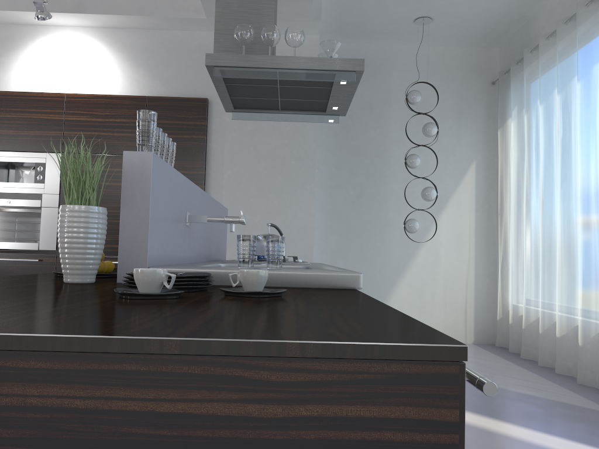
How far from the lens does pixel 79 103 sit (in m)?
5.13

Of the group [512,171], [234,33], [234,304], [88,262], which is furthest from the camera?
[512,171]

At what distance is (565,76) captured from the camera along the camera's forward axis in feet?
14.8

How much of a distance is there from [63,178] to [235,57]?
5.14 feet

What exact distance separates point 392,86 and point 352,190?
1.34 metres

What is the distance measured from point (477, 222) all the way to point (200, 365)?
5857mm

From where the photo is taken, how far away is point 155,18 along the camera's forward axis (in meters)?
5.00

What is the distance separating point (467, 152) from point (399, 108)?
0.96 metres

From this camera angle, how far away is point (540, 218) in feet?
16.3

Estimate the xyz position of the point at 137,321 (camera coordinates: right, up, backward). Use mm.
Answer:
(-250, -149, -801)

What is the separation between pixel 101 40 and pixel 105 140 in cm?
103

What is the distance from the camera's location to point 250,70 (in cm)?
297

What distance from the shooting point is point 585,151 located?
13.7 feet

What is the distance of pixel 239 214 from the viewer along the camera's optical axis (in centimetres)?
516

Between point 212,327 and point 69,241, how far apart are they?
1.05m

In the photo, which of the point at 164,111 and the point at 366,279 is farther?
the point at 366,279

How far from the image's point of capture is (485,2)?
5.11 meters

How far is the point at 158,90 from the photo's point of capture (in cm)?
522

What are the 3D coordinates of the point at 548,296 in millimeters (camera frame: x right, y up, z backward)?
(2263, -650, -4706)

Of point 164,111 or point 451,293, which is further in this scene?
point 451,293

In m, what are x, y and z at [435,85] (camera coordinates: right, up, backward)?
(1.62, 1.66, -6.17)

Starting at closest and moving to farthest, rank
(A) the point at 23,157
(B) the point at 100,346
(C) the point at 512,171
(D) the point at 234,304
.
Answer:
(B) the point at 100,346
(D) the point at 234,304
(A) the point at 23,157
(C) the point at 512,171

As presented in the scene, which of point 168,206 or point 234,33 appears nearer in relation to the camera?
point 168,206
